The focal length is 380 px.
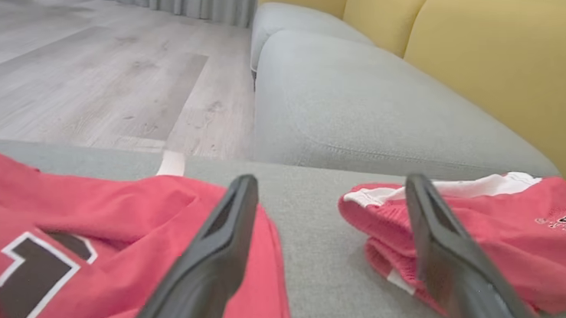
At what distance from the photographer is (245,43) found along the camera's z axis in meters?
2.770

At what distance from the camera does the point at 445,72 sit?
122.3cm

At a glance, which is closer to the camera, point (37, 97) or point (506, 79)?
point (506, 79)

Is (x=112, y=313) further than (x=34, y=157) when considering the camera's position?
No

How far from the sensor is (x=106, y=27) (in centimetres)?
242.1

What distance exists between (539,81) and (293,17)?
4.478 ft

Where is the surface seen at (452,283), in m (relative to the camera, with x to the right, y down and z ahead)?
(0.035, 0.026, 0.073)

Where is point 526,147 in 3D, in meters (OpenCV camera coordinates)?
(0.497, -0.024, 0.709)

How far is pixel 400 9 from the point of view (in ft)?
5.396

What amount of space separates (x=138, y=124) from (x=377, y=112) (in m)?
0.887

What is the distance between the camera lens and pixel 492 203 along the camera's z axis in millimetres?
339

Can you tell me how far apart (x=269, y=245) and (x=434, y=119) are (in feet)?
1.780

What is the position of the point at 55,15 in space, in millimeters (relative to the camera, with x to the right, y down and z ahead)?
(-1414, -900, 2476)

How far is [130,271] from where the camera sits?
20.0 centimetres

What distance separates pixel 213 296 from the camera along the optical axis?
2.85 inches

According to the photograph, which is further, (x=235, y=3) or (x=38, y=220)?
(x=235, y=3)

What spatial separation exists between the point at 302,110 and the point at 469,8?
2.751ft

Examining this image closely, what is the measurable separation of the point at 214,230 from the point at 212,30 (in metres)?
3.103

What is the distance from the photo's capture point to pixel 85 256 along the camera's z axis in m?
0.211

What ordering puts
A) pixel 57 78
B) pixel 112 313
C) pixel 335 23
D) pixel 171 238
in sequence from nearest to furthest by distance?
1. pixel 112 313
2. pixel 171 238
3. pixel 57 78
4. pixel 335 23

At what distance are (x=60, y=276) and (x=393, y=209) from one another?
18.1 cm

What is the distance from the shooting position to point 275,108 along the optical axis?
2.547 feet

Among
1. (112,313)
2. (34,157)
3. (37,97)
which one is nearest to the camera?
(112,313)
